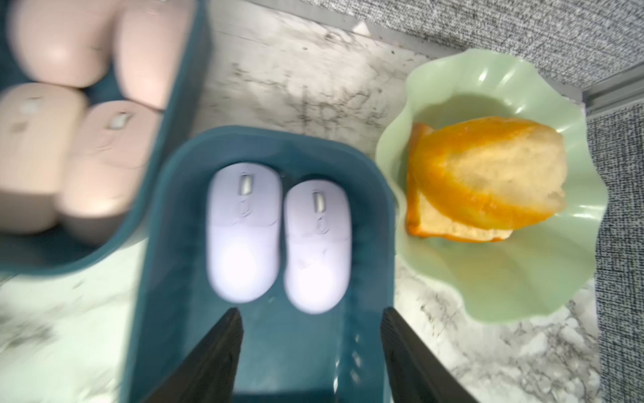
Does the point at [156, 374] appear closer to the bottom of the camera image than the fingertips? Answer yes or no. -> yes
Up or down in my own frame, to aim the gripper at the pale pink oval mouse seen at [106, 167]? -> up
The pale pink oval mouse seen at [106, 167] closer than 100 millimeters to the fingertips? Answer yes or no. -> no
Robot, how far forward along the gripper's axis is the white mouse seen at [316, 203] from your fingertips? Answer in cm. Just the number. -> 10.6
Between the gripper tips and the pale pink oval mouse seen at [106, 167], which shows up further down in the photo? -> the gripper tips
